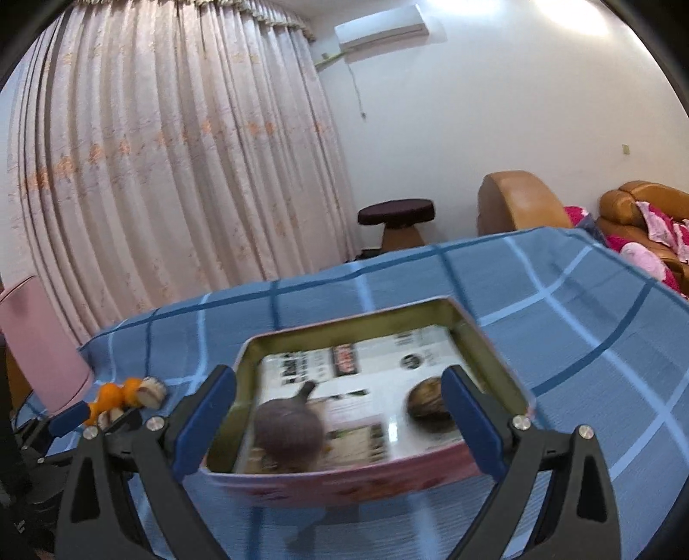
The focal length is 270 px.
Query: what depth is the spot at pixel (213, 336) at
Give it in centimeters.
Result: 29.9
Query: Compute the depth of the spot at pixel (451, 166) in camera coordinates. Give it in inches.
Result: 76.5
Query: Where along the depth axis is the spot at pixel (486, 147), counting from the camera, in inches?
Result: 67.3
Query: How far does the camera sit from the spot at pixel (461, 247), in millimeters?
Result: 296
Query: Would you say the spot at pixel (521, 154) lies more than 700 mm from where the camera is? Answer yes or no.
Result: Yes.
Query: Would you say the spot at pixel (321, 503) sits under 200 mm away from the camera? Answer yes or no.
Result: Yes.
